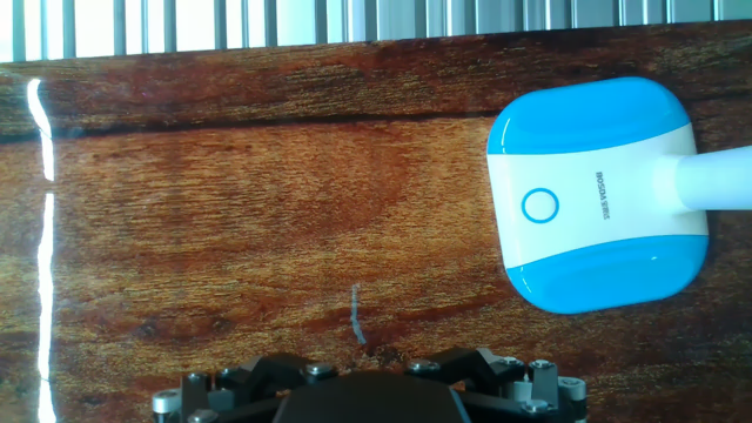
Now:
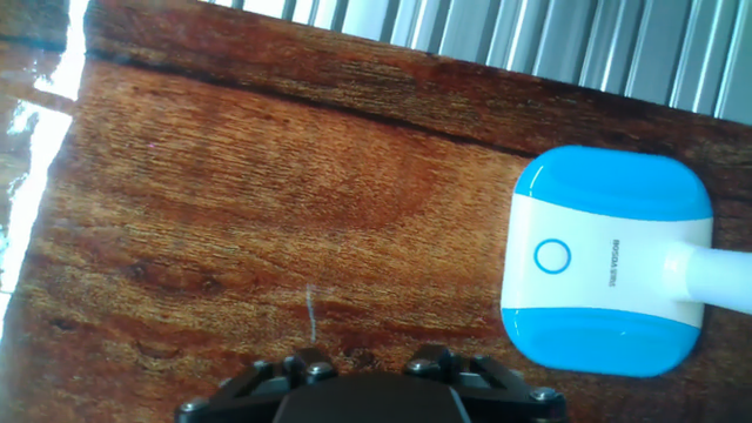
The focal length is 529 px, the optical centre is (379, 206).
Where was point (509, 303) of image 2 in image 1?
[511, 263]
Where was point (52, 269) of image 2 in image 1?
[67, 350]
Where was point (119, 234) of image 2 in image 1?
[120, 300]
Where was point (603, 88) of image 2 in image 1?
[548, 27]
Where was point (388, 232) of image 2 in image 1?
[376, 226]
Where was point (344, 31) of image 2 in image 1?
[280, 44]
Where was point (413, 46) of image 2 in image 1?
[350, 39]
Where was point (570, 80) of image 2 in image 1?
[513, 28]
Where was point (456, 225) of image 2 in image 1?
[440, 200]
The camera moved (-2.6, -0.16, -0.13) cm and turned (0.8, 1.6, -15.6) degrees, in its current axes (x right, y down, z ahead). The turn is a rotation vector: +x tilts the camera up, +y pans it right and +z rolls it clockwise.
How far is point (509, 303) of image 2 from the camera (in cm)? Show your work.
Same point in image 1: (511, 263)
Lens distortion: small
Without the rotation = (511, 263) rotated by (-0.8, -1.6, 15.6) degrees = (475, 301)
Parallax in x = 475 − 509 = -34 px
Pixels from centre = 475 − 379 = 96 px
Depth = (focal length × move right − pixels from centre × move ahead) / parallax = (529 × (-2.6) − 96 × (-0.13)) / (-34) = (-1375.4 − (-12.48)) / (-34) = -1362.92 / (-34) = 40.1 cm
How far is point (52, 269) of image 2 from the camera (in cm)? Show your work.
Same point in image 1: (67, 350)
Lens distortion: small
Without the rotation = (67, 350) rotated by (-0.8, -1.6, 15.6) degrees = (17, 267)
Parallax in x = 17 − 52 = -35 px
Pixels from centre = 17 − 379 = -362 px
Depth = (focal length × move right − pixels from centre × move ahead) / parallax = (529 × (-2.6) − (-362) × (-0.13)) / (-35) = (-1375.4 − 47.06) / (-35) = -1422.46 / (-35) = 40.6 cm
